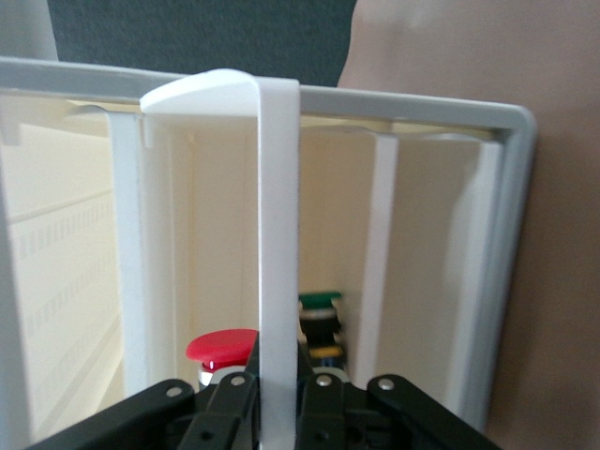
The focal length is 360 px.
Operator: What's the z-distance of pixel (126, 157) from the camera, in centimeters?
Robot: Pixel (126, 157) sits about 16.9 cm away.
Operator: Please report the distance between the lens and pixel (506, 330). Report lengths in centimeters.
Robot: 22.9 cm or so.
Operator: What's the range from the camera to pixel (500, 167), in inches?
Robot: It's 8.5 in away.
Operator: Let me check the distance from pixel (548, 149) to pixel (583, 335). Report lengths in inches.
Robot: Best guess: 4.0 in.
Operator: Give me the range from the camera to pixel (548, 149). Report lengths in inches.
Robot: 8.0 in, roughly.
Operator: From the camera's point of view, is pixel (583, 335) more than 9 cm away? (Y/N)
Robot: Y
